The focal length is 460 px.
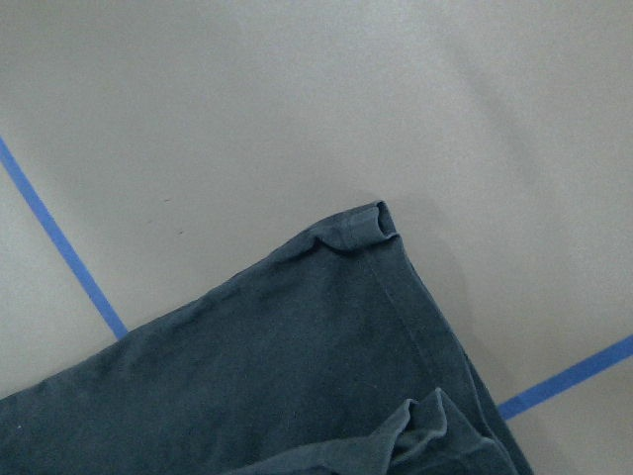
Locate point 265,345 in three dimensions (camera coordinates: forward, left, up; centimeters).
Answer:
(26.4, 3.0, -6.3)

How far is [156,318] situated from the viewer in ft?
0.933

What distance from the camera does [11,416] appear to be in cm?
31.2

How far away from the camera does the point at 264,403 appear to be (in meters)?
0.269

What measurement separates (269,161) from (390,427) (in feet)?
0.524

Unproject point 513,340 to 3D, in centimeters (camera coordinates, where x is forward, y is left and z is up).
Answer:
(24.5, -10.5, -5.6)

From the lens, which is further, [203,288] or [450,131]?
[203,288]

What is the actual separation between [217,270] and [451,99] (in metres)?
0.164

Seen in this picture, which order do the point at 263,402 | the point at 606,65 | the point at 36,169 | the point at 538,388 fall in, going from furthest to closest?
the point at 36,169, the point at 263,402, the point at 538,388, the point at 606,65

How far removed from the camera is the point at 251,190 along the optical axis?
26.6 cm

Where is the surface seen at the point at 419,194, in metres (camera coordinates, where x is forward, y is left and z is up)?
(0.247, -0.055, 0.022)

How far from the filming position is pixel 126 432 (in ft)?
0.960

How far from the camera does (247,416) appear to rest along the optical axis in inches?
10.72

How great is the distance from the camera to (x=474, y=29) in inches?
9.18

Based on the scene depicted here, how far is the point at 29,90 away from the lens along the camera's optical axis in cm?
28.8

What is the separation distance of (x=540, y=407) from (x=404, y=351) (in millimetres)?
78

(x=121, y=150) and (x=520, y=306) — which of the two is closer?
(x=520, y=306)

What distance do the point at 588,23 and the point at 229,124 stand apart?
0.192 meters

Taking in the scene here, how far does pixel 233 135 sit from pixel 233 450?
189 mm

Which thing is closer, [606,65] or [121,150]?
[606,65]

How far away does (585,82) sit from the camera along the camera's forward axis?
225 millimetres

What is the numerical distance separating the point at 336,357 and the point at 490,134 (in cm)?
14.6

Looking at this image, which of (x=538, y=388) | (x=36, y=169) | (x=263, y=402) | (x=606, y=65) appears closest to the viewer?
(x=606, y=65)
